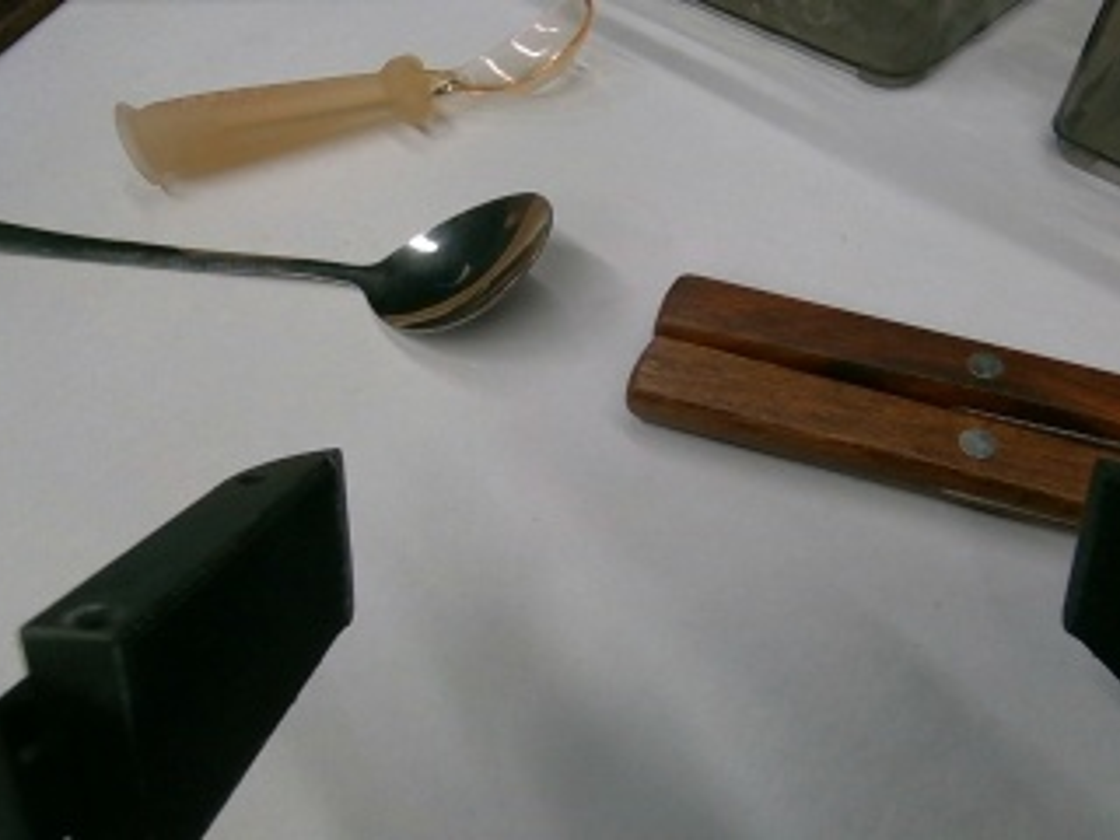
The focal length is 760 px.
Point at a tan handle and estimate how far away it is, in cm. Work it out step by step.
Location: (194, 134)
Opposite edges: (128, 147), (431, 94)
Apparent size = sqrt((431 - 128)^2 + (147 - 94)^2) = 308 px
True size ≈ 7.8 cm
Distance = focal length * true size / apparent size = 760 * 7.8 / 308 = 19.2 cm
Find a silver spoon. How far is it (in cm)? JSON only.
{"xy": [446, 274], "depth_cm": 15.5}
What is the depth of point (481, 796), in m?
0.111
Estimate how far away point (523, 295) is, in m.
0.168
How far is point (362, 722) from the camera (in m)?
0.118
